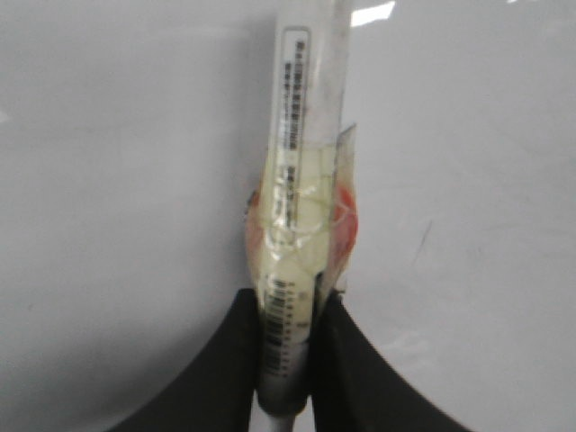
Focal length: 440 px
> I'd like to know how much farther the point at (40, 123) is than the point at (310, 108) from where the camera is.
by 1.3 in
> How far is the point at (146, 96) from me, looking through this camera?
The depth is 4.7 in.
> Which of these two is further from the camera: the point at (253, 367), the point at (403, 322)?
The point at (403, 322).
> How far is it from the point at (336, 204) over to the point at (310, 108)?
Just about 0.9 in.
